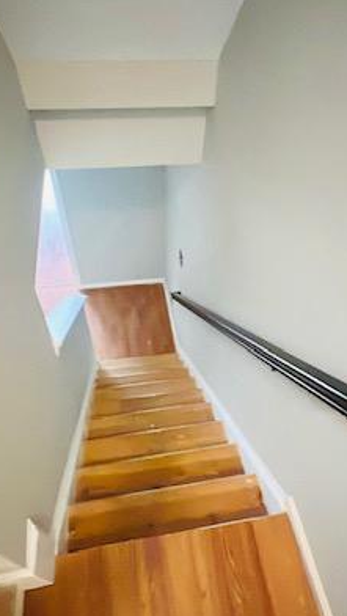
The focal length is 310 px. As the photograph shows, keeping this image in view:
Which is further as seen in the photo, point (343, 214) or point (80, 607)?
point (80, 607)

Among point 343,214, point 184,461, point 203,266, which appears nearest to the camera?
point 343,214

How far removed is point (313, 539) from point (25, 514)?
0.95 m

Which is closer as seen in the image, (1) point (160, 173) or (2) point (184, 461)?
(2) point (184, 461)

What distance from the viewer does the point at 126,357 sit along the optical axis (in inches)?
166

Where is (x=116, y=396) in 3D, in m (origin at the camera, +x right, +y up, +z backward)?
(-0.46, -0.75, -2.59)

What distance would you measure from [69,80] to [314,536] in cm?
223

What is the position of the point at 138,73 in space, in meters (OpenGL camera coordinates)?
(-0.17, 1.19, -1.68)

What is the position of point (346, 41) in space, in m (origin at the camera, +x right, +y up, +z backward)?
(0.37, 0.57, -0.69)

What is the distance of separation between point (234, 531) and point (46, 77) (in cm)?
218

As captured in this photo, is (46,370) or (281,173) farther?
(46,370)

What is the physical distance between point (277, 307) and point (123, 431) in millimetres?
1399

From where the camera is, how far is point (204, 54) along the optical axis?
160cm

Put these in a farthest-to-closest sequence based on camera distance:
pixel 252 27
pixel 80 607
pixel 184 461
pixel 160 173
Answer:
pixel 160 173 → pixel 184 461 → pixel 252 27 → pixel 80 607

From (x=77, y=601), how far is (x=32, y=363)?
829mm

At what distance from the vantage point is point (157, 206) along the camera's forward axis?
381cm

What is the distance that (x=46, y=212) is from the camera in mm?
3434

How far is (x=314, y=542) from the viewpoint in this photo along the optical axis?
38.8 inches

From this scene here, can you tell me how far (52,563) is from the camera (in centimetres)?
107

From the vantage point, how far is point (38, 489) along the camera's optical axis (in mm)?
1109

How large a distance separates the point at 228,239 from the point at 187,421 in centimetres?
121

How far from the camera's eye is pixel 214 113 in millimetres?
1784

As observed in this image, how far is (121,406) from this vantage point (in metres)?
2.42
